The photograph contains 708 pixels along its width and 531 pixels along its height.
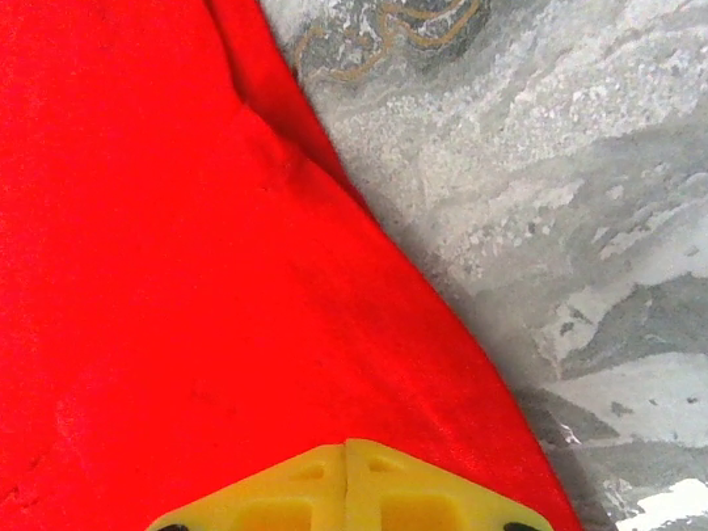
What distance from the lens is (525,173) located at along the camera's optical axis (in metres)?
0.112

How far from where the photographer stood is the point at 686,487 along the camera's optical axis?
105 mm

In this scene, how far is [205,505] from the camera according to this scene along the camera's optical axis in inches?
2.69

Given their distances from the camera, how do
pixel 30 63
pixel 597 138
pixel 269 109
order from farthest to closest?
pixel 30 63, pixel 269 109, pixel 597 138

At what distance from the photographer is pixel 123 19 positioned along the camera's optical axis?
0.156 metres

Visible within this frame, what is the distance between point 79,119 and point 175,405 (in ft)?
0.333

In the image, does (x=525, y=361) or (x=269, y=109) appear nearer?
(x=525, y=361)

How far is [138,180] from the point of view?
161 millimetres

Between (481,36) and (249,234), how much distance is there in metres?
0.076

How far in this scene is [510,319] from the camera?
11.7 centimetres

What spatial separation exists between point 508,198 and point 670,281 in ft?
0.117

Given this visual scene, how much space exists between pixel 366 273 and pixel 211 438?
71 mm

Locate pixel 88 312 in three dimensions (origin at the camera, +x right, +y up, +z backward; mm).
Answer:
(-96, -17, -180)

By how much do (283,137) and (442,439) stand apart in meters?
0.086

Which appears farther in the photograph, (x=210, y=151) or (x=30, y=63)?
(x=30, y=63)

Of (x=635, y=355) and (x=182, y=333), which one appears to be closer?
(x=635, y=355)

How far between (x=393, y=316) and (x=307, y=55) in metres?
0.070

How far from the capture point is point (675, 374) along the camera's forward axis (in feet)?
0.339

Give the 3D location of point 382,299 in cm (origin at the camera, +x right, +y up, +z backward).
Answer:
(0.7, -0.8, -12.4)

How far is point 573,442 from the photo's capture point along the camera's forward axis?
0.374 feet

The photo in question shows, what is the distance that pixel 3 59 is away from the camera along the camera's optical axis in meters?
0.186

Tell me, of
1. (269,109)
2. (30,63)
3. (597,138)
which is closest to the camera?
(597,138)

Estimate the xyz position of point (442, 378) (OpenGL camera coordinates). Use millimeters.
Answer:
(20, -26, -117)
